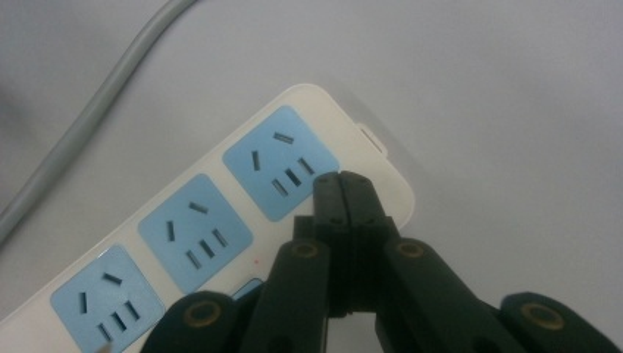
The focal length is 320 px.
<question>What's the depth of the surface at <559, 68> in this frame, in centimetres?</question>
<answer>Approximately 15.2 centimetres.</answer>
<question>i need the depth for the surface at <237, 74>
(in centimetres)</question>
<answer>That's 16.0 centimetres.</answer>
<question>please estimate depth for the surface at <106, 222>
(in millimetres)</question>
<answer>The camera is 153 millimetres from the surface at <106, 222>.</answer>
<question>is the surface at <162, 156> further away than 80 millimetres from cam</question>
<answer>yep</answer>
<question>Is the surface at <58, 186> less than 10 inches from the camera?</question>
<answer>yep</answer>
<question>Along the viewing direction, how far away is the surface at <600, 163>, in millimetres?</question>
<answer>Looks like 146 millimetres.</answer>
